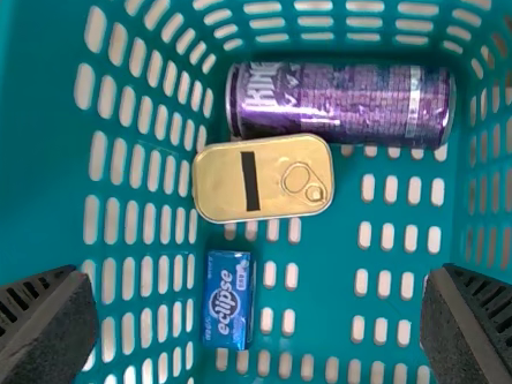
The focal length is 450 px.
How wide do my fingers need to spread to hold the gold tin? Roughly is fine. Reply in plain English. From the image, the width of the gold tin is estimated at 6 cm.
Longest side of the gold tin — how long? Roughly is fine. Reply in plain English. The actual length of the gold tin is close to 10 cm.
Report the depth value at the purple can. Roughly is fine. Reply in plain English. From the look of it, the purple can is 30 cm from the camera.
